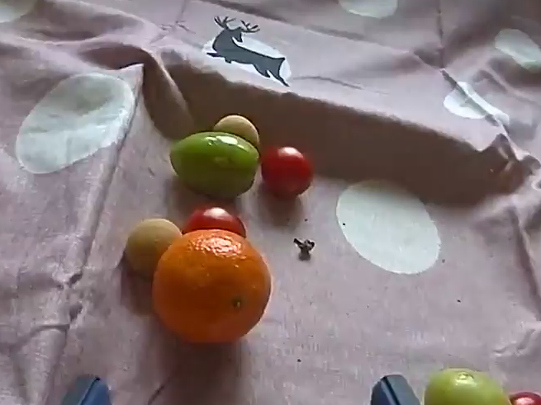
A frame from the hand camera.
How wide is the orange at (212,280), so I know how far to open the claw, in inches? Format: JSON
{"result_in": 1.7}
For this image, determine the depth of the orange at (212,280). Give it in inches. Format: JSON
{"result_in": 7.2}
What's the z-distance of the red tomato at (286,172) from the camera, in inches? Format: JSON
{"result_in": 10.6}
How far apart are the orange at (212,280) and the red tomato at (286,172) in real space, point to point, in inches? Format: JSON
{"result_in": 4.2}
